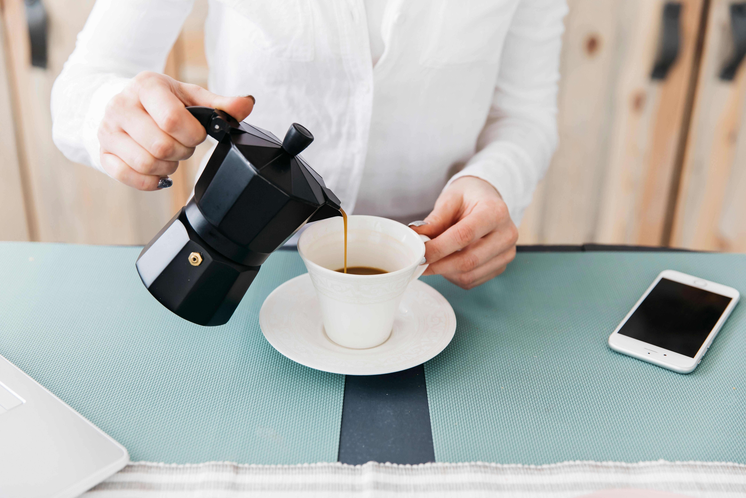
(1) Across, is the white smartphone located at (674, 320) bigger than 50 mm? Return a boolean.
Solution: True
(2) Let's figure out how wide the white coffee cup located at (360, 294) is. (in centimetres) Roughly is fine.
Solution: Just about 10 cm.
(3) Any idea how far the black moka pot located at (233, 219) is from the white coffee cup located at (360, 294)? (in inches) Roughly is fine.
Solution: It comes to 4 in.
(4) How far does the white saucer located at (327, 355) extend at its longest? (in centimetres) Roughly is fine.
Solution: Maybe 15 cm.
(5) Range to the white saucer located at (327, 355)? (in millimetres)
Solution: 531 mm.
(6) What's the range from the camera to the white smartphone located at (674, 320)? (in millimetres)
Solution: Looks like 594 mm.
